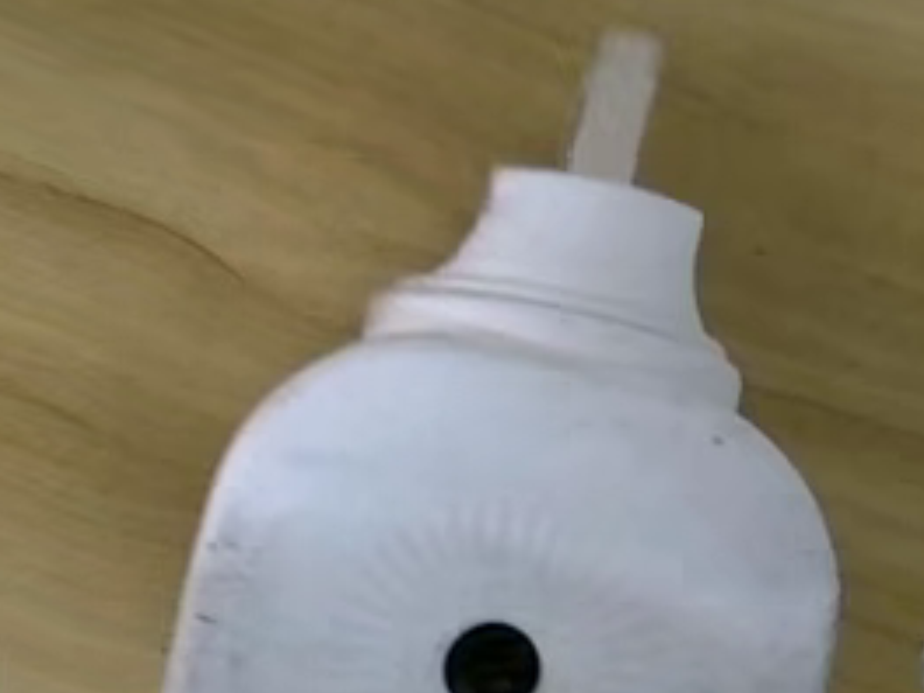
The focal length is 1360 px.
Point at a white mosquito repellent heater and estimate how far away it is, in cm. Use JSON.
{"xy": [509, 677], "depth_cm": 10.4}
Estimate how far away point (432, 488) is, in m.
0.103
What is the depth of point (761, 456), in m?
0.104
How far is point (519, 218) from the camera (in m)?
0.117
